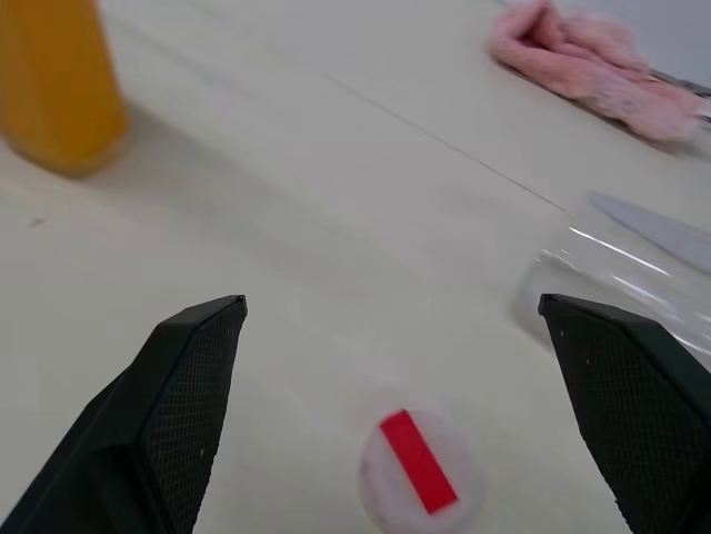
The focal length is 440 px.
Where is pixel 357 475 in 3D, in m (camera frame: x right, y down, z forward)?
(0.003, 0.071, 0.147)

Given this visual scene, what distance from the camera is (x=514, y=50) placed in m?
0.405

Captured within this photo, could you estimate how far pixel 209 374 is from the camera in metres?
0.079

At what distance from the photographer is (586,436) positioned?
8.4 centimetres

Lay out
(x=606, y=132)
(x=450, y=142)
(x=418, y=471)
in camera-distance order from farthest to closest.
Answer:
(x=606, y=132) → (x=450, y=142) → (x=418, y=471)

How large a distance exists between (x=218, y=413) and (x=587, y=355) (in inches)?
2.84

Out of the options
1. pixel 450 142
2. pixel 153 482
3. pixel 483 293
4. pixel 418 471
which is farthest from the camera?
pixel 450 142

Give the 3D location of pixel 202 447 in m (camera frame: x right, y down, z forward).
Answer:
(-0.026, 0.031, 0.075)

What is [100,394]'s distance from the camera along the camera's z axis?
0.207ft

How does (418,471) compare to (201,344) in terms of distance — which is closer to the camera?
(201,344)

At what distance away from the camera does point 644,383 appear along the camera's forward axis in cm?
6.8

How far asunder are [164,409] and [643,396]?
7.3cm

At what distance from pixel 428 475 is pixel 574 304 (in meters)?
0.088

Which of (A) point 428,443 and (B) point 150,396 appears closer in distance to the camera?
(B) point 150,396

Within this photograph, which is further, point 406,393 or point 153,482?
point 406,393

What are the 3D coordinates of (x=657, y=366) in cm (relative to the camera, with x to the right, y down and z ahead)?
(4.7, 1.5, 6.6)

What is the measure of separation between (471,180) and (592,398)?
0.229 m

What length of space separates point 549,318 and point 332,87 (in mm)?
279

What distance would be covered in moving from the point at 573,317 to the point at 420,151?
229 mm

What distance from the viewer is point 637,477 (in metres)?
0.069

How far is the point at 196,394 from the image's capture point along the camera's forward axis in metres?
0.073

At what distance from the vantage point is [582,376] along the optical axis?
0.278 ft

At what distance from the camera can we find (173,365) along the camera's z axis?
6.6 centimetres
